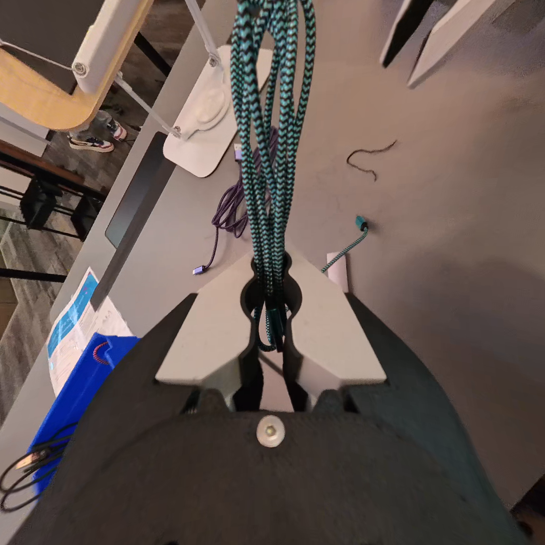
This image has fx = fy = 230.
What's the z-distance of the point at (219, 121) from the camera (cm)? 38.4 cm
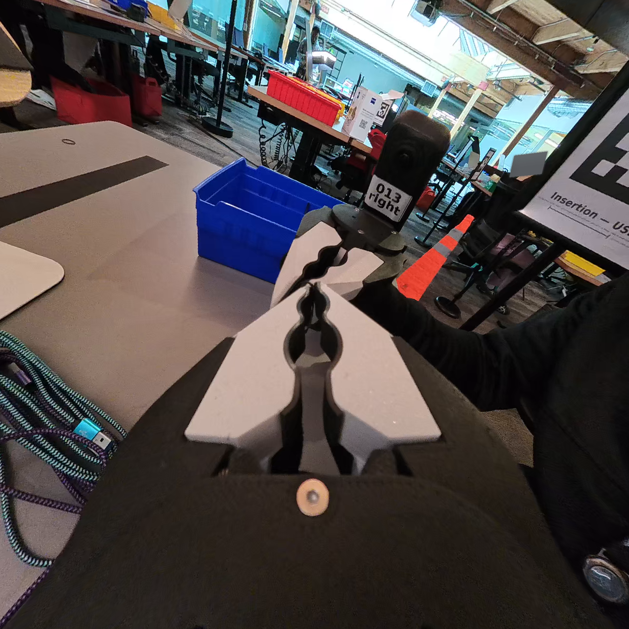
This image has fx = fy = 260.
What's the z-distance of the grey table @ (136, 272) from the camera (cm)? 33.9 cm
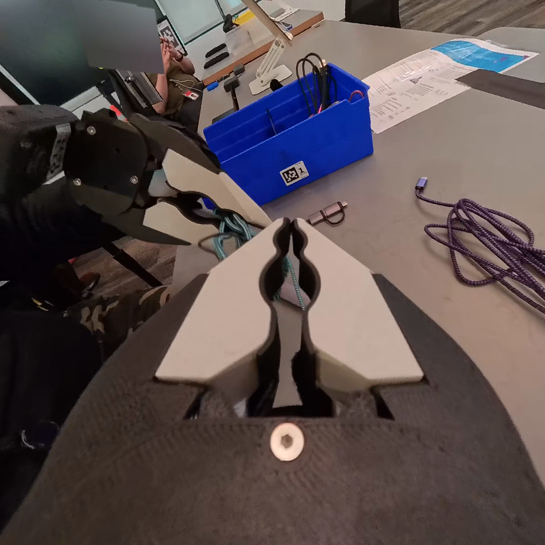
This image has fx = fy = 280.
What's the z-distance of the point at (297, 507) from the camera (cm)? 4.5 cm
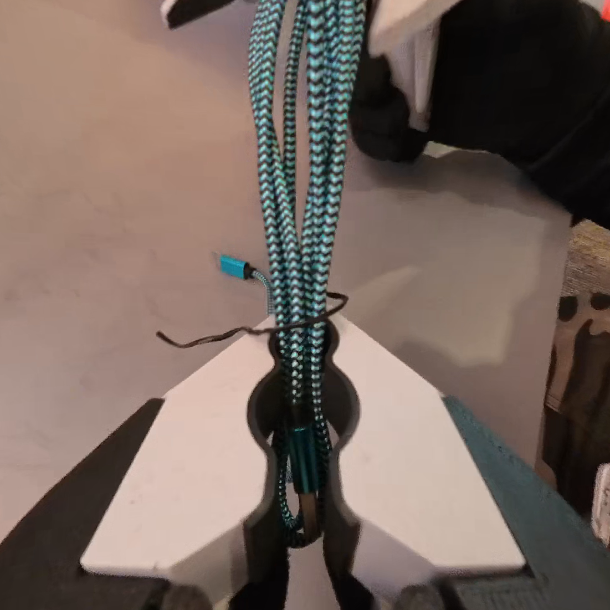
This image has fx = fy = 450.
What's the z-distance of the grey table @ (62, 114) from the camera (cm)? 28.7 cm
